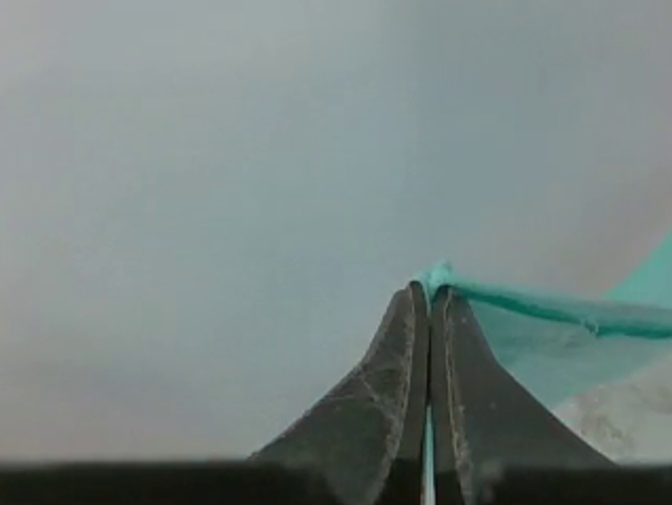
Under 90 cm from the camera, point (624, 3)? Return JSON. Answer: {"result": true}
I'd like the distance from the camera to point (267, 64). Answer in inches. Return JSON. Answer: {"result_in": 20.7}
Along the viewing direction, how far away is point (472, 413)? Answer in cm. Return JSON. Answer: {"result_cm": 9.1}
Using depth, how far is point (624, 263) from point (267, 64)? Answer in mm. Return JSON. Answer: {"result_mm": 345}
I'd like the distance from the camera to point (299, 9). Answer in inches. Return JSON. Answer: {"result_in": 19.7}
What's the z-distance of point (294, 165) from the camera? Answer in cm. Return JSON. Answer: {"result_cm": 58.2}
